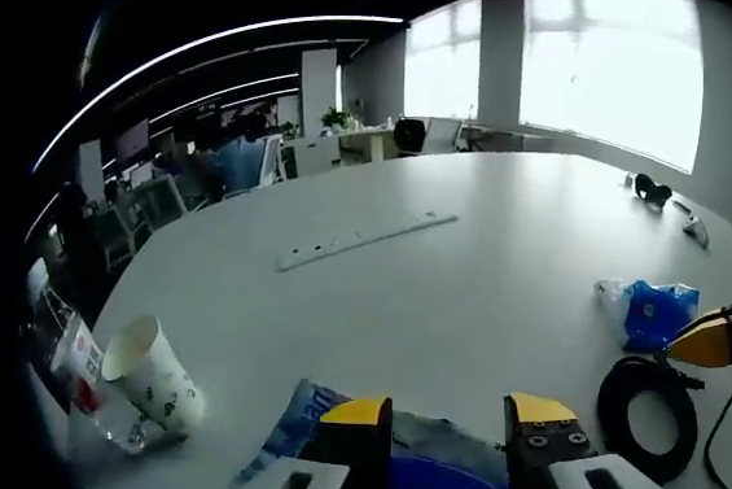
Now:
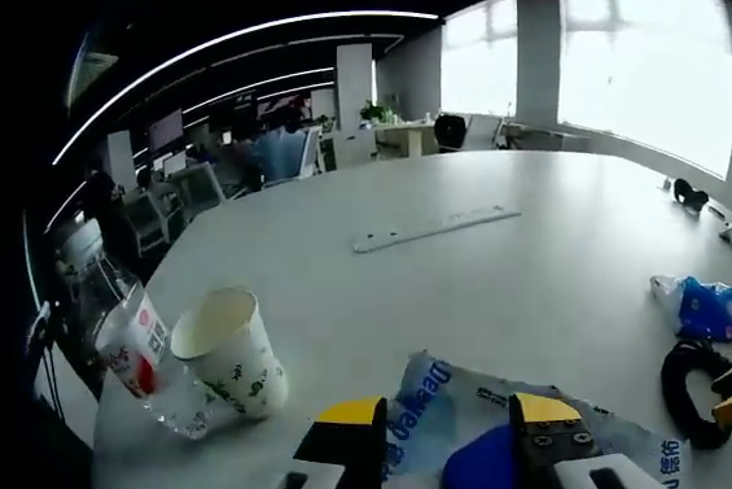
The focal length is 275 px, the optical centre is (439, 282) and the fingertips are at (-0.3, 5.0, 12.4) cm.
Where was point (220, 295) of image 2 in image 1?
[137, 322]
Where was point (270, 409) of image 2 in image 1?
[188, 427]
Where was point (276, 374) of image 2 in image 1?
[188, 395]
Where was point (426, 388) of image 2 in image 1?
[309, 416]
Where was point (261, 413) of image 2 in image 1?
[180, 430]
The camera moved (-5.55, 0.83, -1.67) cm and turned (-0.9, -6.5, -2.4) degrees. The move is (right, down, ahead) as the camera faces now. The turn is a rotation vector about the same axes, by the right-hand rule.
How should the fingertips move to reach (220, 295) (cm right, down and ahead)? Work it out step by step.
In image 1: (137, 322)
Lens distortion: too large to triangulate
Estimated depth ≈ 15.0 cm
Right of the camera ≈ -15.6 cm
Down from the camera ≈ 0.9 cm
Offset = (right, down, depth) - fingertips = (-15.6, 0.9, 15.0) - (-0.3, 5.0, 12.4) = (-15.3, -4.1, 2.6) cm
Between the fingers? no
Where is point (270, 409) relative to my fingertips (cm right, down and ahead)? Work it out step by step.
In image 1: (188, 427)
Lens distortion: too large to triangulate
Estimated depth ≈ 15.5 cm
Right of the camera ≈ -12.2 cm
Down from the camera ≈ 9.1 cm
Offset = (right, down, depth) - fingertips = (-12.2, 9.1, 15.5) - (-0.3, 5.0, 12.4) = (-11.9, 4.1, 3.1) cm
Between the fingers? no
